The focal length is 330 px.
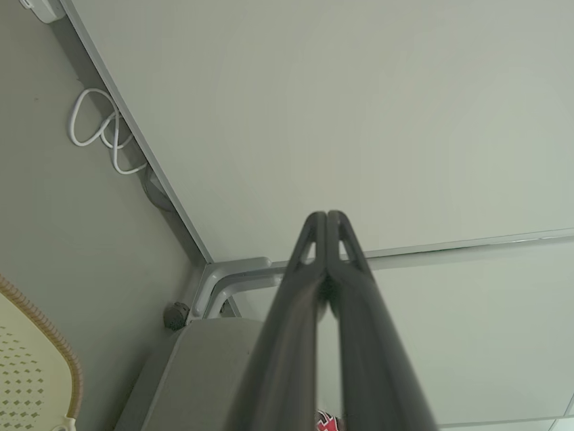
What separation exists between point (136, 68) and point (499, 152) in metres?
0.743

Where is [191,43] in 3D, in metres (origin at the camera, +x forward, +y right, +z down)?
(0.600, -0.171, -0.309)

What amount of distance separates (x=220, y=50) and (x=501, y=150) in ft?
1.947

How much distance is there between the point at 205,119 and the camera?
2.247 feet

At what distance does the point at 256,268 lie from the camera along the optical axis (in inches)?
36.60

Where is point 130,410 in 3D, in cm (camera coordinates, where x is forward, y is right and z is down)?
(69.0, -29.9, 37.7)

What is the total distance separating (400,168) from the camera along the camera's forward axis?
0.685m

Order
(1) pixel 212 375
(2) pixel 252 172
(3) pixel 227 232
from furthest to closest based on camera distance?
(3) pixel 227 232 > (2) pixel 252 172 > (1) pixel 212 375

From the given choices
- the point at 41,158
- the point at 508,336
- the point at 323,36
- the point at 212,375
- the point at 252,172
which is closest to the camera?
the point at 323,36

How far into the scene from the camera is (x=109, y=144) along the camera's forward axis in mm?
749

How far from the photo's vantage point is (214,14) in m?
0.564

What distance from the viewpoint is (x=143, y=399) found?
726 millimetres

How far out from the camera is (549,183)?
2.133 feet

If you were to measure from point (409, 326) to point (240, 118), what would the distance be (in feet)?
2.557

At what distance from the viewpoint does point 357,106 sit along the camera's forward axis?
0.620 meters

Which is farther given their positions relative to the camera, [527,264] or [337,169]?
[527,264]

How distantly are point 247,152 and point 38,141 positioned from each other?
0.357 meters

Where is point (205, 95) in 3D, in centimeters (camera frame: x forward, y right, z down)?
(65.5, -15.6, -23.4)

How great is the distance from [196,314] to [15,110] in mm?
587

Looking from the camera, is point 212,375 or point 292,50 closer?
point 292,50

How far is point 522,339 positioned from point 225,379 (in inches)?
35.79

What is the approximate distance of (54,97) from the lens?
643mm

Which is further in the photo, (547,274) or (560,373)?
(560,373)
